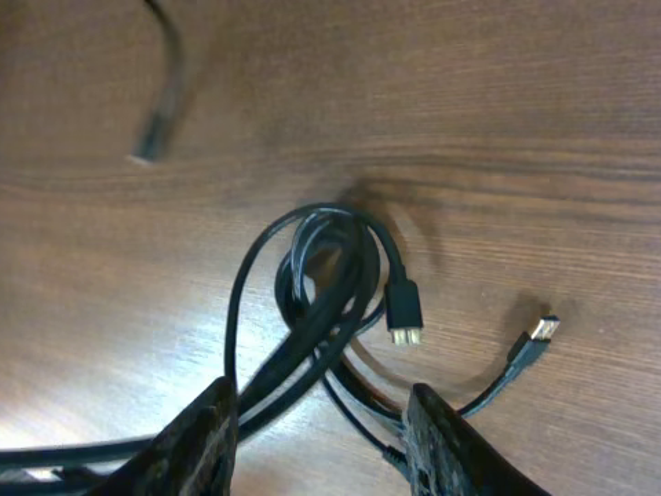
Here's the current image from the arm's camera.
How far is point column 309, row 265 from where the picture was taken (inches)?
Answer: 11.4 inches
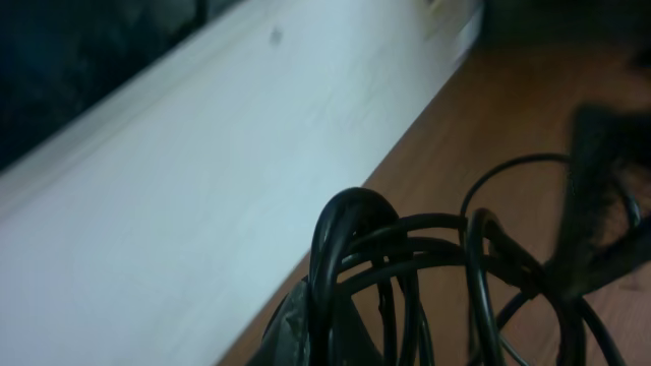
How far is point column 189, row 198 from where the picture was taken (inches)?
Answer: 18.5 inches
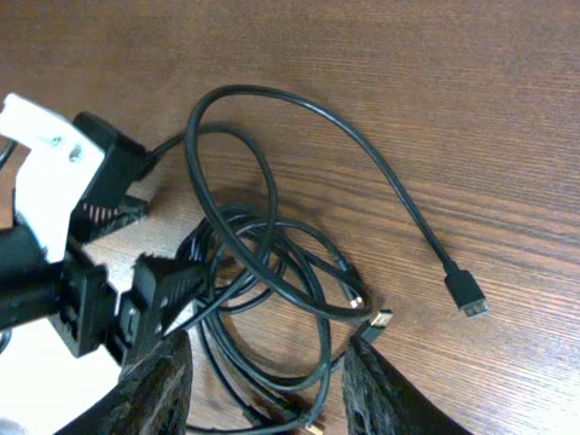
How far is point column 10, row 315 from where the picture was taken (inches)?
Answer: 7.7 inches
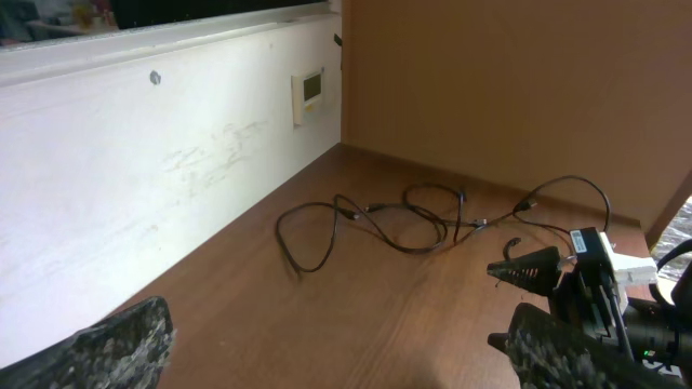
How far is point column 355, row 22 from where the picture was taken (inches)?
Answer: 37.2 inches
